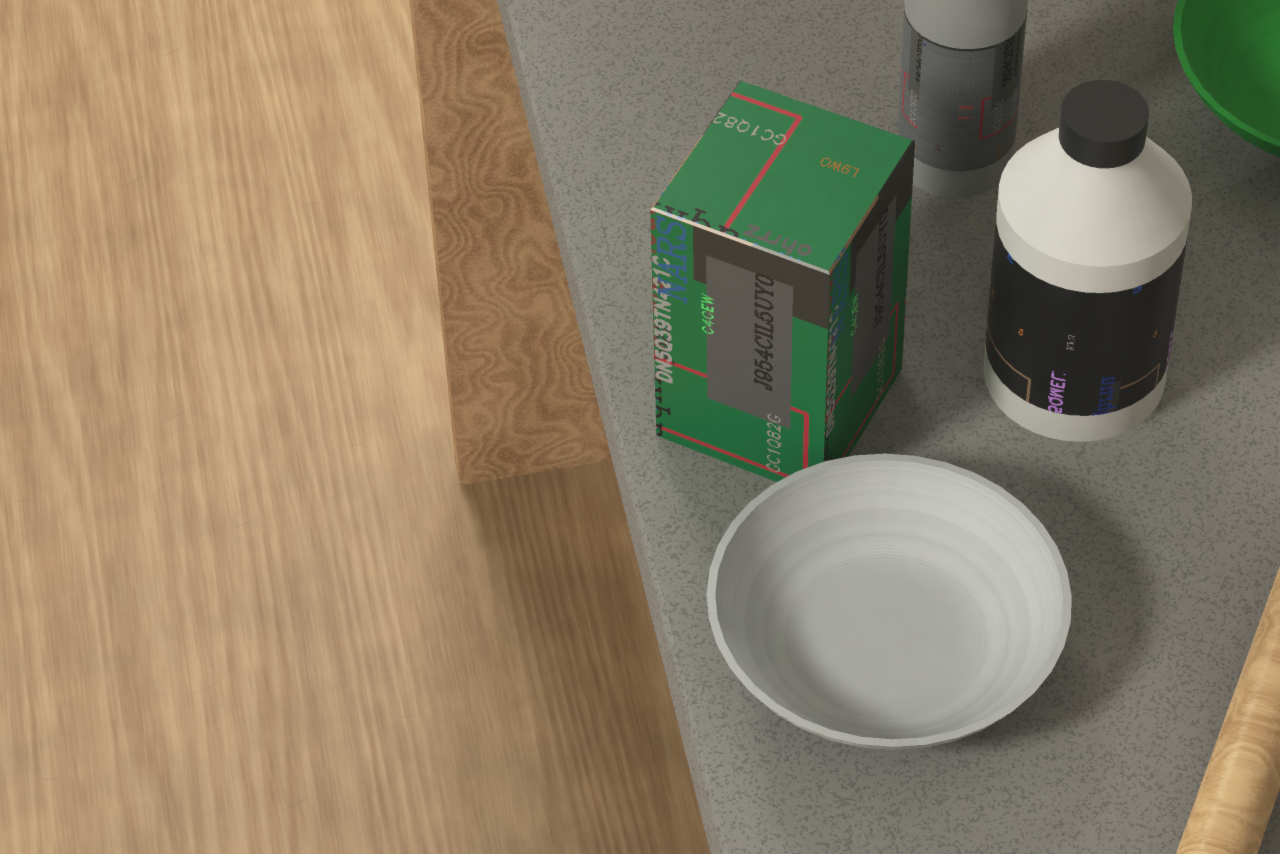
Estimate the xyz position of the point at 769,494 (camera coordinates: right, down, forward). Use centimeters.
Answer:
(4.6, 2.4, 122.3)

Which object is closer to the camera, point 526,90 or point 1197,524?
point 1197,524

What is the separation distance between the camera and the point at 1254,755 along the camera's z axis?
1153mm

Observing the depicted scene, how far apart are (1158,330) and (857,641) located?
0.517ft

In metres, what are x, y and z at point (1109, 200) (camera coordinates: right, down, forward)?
(0.162, -0.078, 1.193)

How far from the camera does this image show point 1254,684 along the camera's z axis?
1173mm

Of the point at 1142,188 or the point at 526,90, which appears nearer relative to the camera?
the point at 1142,188

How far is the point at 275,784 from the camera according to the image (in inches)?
80.37

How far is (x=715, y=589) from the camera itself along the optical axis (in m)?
1.20

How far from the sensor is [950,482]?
1.23 metres

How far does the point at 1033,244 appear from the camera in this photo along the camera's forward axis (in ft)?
3.95

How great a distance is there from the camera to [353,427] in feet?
7.26

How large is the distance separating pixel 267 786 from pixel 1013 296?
0.92 m

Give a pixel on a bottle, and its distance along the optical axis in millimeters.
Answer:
(1086, 270), 1200 millimeters

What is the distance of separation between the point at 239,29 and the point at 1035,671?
1.38 metres

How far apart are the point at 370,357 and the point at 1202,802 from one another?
1.18 m

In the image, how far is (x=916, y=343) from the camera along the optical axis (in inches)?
51.36

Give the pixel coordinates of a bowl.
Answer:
[889,601]

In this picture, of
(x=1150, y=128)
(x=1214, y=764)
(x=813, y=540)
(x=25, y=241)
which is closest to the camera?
(x=1214, y=764)
